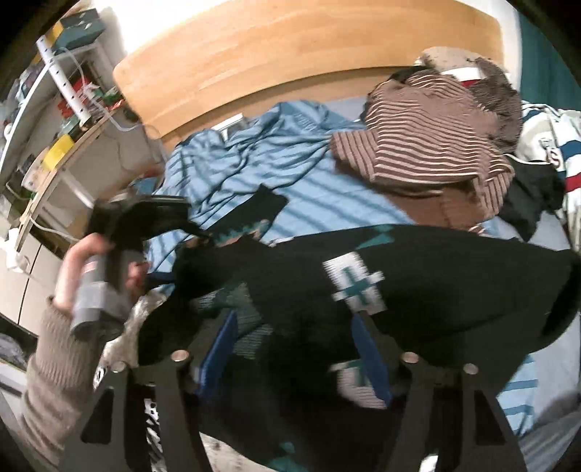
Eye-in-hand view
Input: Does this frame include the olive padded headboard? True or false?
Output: False
Input: Give a pixel on the wooden headboard, and its distance along the optical axis in cm.
Output: (291, 62), 49.4 cm
